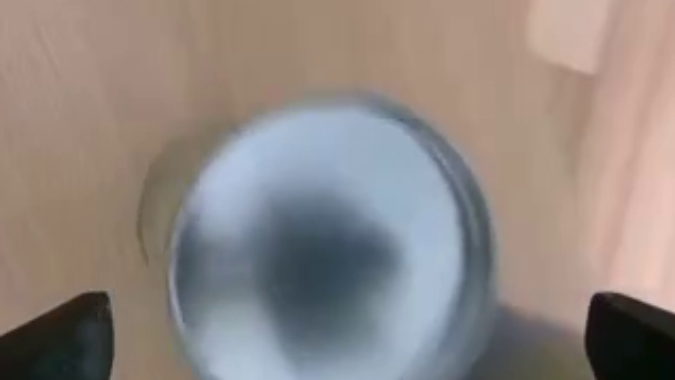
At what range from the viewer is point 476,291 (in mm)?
140

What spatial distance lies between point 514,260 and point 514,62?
0.072 metres

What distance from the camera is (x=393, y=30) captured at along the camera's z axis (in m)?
0.238

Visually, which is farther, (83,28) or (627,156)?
(627,156)

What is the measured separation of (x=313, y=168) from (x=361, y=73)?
0.115 meters

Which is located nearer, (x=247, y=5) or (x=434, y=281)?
(x=434, y=281)

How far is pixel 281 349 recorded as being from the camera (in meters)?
0.125

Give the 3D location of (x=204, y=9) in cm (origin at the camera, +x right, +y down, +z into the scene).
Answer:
(-4.2, -5.7, 21.7)

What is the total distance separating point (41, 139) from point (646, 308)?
0.563ft

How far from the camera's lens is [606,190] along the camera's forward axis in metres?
0.328

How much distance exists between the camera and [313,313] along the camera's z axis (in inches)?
5.02

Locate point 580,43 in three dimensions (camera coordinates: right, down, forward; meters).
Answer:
(0.110, -0.066, 0.320)

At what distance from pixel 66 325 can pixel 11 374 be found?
0.015m

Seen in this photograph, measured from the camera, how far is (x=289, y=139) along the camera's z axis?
0.125 metres

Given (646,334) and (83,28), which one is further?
(83,28)

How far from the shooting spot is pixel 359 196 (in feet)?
0.425

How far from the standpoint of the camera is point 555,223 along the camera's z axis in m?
0.262

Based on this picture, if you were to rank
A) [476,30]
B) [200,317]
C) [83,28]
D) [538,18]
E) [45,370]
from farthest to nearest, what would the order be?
[538,18] > [476,30] > [83,28] > [200,317] > [45,370]

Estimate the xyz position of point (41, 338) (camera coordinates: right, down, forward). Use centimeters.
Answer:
(-3.7, 1.9, 8.4)

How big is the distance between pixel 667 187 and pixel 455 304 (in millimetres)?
244

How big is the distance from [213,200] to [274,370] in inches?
1.30

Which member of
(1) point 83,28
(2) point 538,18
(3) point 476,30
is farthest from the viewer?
(2) point 538,18

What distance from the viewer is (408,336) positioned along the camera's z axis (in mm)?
135
